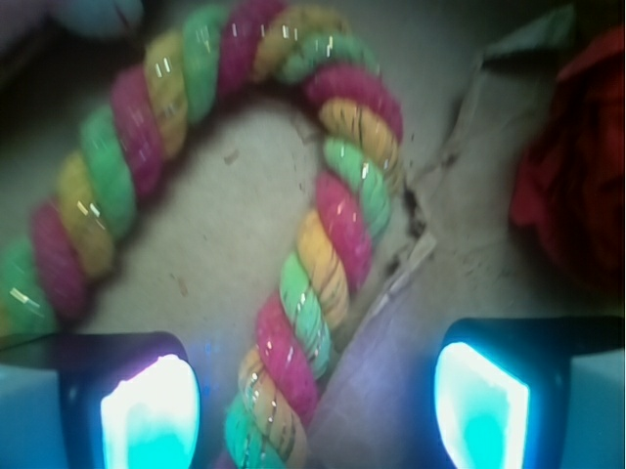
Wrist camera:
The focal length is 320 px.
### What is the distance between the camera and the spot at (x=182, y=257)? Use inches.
The depth is 3 inches.

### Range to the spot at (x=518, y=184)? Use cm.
I'd say 8 centimetres.

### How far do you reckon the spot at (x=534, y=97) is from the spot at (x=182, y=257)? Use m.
It's about 0.10 metres.

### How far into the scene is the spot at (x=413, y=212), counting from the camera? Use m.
0.08 metres.

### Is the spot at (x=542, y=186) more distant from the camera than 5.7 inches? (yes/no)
no

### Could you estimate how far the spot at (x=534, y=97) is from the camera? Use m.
About 0.08 metres.

